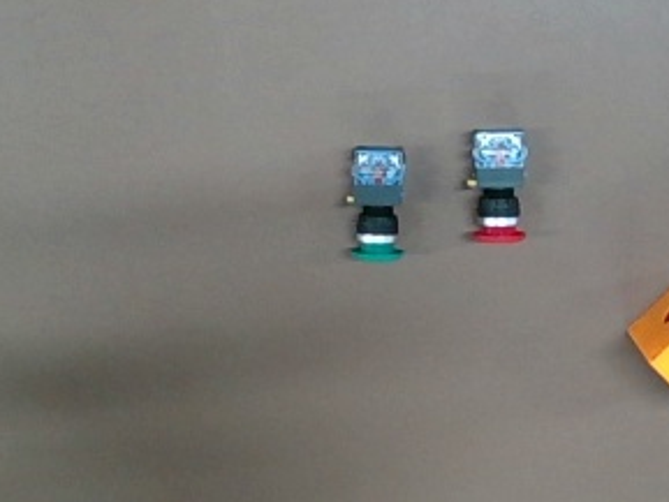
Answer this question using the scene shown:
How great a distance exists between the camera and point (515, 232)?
610 mm

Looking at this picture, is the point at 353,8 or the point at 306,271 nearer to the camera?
the point at 353,8

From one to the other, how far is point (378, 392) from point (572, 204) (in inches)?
7.89

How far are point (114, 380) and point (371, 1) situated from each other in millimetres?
338

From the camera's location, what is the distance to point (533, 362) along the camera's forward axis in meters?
0.656

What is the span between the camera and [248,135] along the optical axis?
25.23 inches

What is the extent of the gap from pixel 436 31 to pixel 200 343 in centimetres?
28.5

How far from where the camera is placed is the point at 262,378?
0.681m

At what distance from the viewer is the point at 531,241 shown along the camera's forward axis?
25.05 inches

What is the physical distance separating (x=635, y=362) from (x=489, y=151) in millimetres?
198

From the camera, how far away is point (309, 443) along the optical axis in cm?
68.9

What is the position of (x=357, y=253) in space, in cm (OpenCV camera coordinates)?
(1.7, 0.1, 62.6)

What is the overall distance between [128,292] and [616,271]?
0.357 metres

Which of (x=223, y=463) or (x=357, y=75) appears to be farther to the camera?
(x=223, y=463)

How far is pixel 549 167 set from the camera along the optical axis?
62.3cm

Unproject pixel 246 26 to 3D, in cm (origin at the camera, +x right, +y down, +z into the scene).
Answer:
(-5.9, -15.4, 62.4)

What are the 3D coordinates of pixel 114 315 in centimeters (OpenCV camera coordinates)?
(-16.0, 4.8, 68.1)

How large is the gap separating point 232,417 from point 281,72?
0.260 meters

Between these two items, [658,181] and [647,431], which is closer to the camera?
[658,181]

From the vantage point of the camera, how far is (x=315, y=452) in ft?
2.263

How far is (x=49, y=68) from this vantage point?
64.6cm
